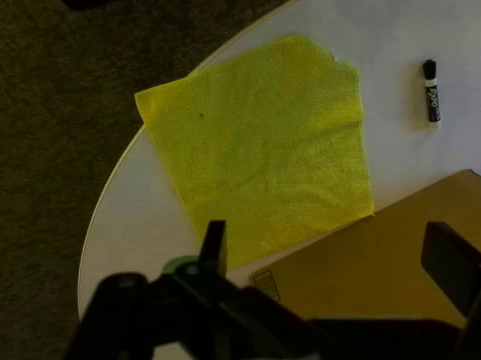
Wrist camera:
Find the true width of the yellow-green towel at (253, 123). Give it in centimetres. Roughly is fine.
Approx. 32 cm

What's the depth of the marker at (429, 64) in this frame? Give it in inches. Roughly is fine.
Approx. 22 in

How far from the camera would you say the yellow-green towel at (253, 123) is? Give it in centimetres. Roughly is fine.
Approx. 56 cm

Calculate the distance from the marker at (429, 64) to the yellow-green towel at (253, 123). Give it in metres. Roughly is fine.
Approx. 0.29 m

